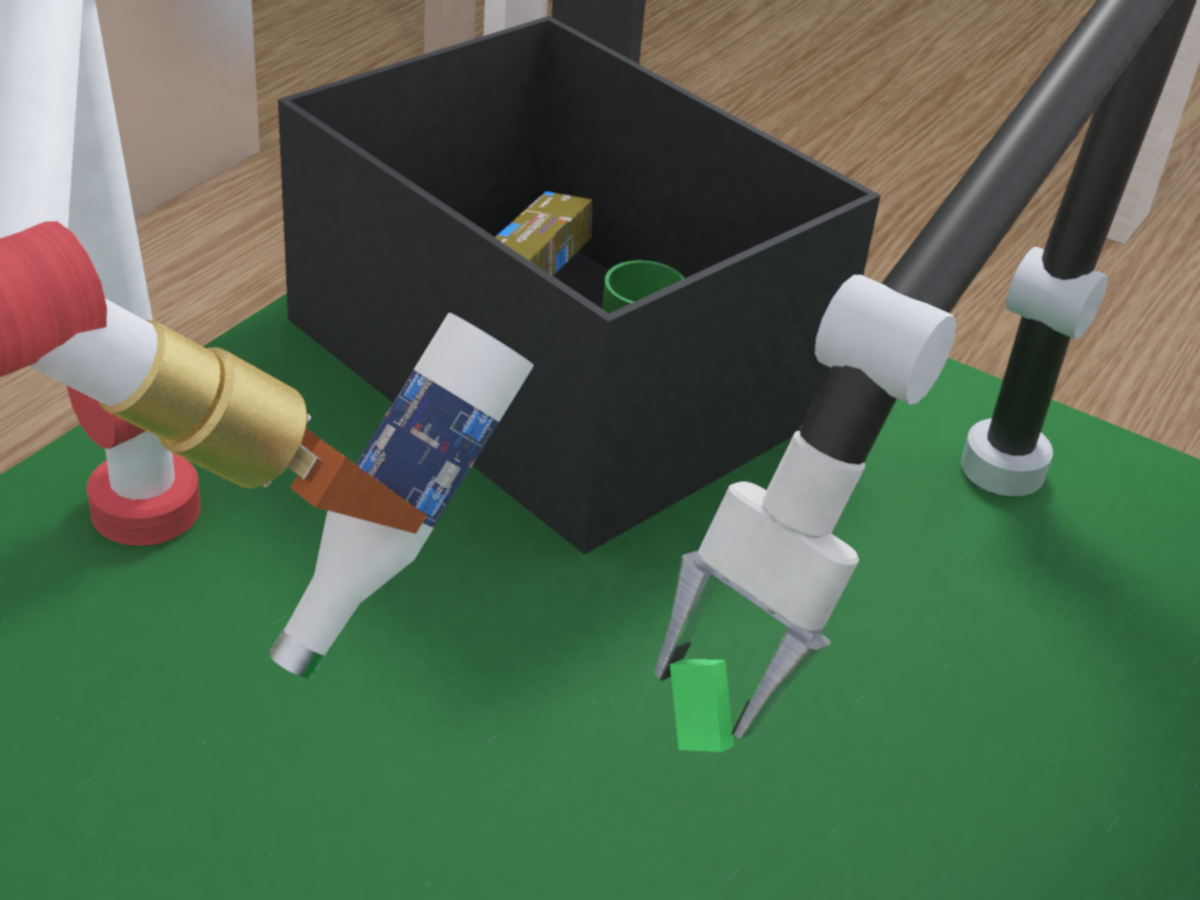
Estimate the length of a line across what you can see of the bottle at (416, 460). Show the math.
True span ≈ 23.1 cm
Endpoints: (288, 669), (492, 337)
Span in the image = √((492 - 288)² + (669 - 337)²) = 390 px
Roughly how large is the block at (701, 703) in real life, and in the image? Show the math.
True span ≈ 5.6 cm
Endpoints: (697, 660), (706, 750)
Span in the image = √((706 - 697)² + (750 - 660)²) = 90 px
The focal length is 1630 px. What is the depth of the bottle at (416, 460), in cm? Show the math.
Distance from the camera = focal length · true span / span in the image = 1630 · 23.1 / 390 = 96.5 cm
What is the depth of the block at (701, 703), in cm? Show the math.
Distance from the camera = focal length · true span / span in the image = 1630 · 5.6 / 90 = 101.4 cm
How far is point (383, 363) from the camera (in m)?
1.388
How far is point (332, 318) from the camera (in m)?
1.424
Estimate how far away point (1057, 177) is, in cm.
324.0
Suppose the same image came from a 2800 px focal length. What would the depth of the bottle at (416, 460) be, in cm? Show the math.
Distance from the camera = focal length · true span / span in the image = 2800 · 23.1 / 390 = 165.8 cm
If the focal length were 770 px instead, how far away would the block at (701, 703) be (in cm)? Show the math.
Distance from the camera = focal length · true span / span in the image = 770 · 5.6 / 90 = 47.9 cm
